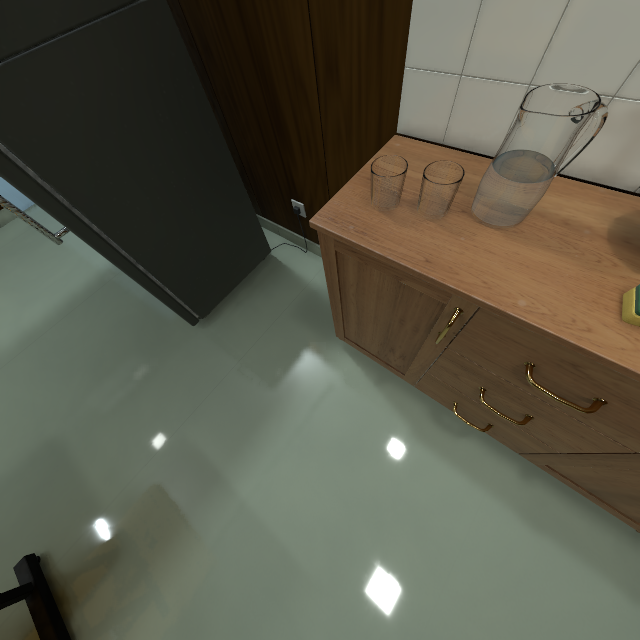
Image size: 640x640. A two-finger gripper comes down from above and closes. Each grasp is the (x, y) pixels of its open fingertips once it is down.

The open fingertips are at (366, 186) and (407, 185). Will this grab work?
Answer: Yes

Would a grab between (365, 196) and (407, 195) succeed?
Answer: No

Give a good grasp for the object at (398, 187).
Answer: [[368, 188], [407, 185]]

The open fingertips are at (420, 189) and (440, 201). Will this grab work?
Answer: No

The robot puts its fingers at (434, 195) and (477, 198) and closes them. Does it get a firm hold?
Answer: No

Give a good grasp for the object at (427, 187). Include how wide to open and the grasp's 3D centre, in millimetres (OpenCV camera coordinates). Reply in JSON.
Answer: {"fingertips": [[416, 191], [458, 197]], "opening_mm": 86, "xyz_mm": [250, -268, 547]}

